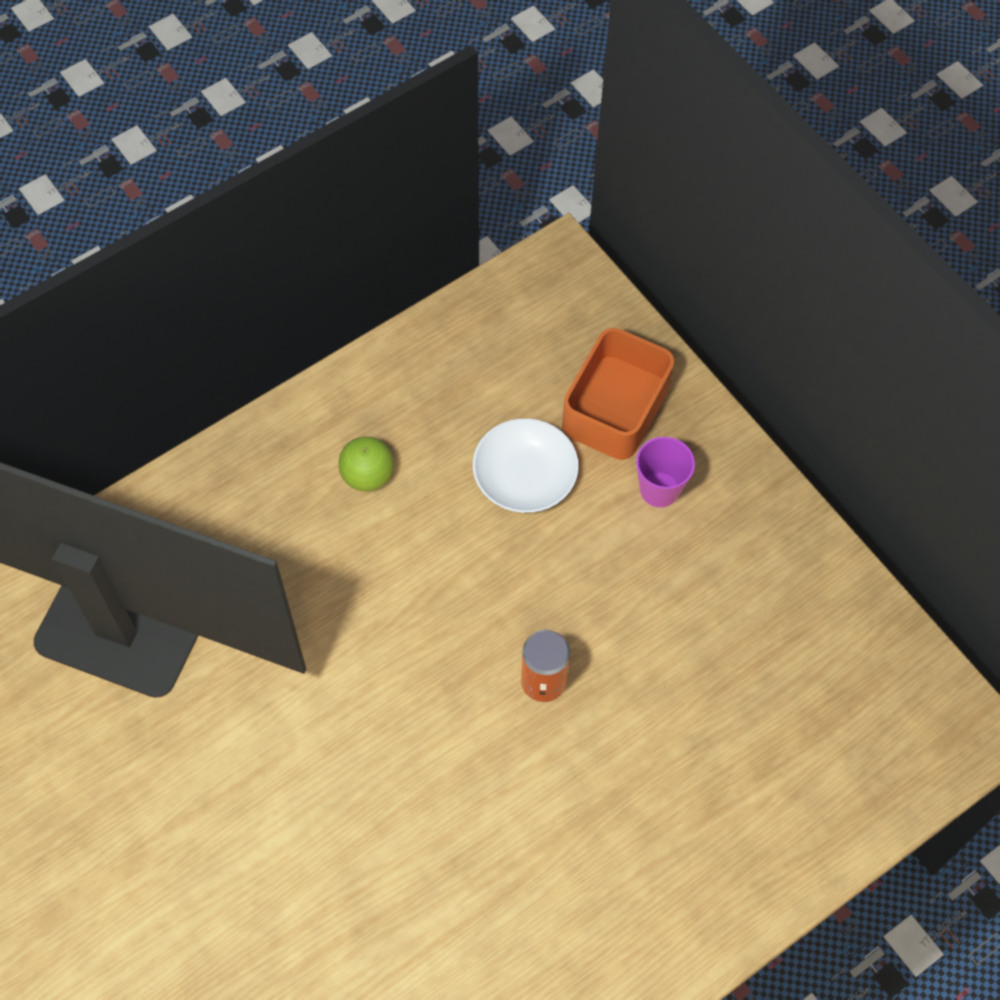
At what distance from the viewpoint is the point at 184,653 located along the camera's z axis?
240.1cm

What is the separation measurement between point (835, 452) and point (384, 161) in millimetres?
906

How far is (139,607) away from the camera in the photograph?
7.572 feet

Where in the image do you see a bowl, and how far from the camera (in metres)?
(525, 465), 2.545 metres

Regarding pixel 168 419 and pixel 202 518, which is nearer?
pixel 202 518

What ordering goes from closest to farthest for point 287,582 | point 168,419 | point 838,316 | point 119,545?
point 119,545, point 838,316, point 287,582, point 168,419

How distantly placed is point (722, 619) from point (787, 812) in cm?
29.6

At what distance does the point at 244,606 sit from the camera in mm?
2136

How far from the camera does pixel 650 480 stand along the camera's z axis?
2536mm

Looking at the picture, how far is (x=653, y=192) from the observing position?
2.585 metres

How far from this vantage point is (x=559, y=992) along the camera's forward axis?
7.242ft

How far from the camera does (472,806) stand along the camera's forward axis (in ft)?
7.599

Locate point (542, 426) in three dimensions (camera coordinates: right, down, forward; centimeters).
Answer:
(6.5, -11.2, 254.8)

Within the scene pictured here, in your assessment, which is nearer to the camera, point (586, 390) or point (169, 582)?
point (169, 582)

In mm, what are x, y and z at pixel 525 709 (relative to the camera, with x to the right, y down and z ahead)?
(36, 298, 2379)

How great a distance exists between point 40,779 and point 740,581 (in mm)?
1040

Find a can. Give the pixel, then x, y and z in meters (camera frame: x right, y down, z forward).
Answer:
[545,665], at (0.062, 0.226, 2.278)

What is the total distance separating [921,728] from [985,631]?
19.1 cm

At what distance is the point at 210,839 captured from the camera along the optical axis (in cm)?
229.3
